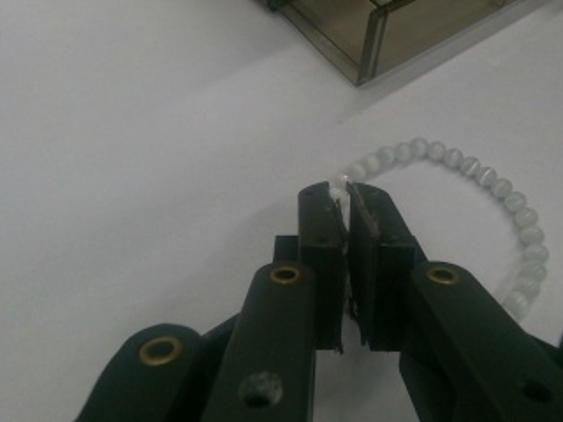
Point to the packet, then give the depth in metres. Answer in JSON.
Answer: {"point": null, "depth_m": null}
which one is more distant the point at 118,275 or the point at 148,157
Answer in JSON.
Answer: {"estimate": "point at 148,157"}
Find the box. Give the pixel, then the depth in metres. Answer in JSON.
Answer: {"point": [386, 36], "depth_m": 0.13}
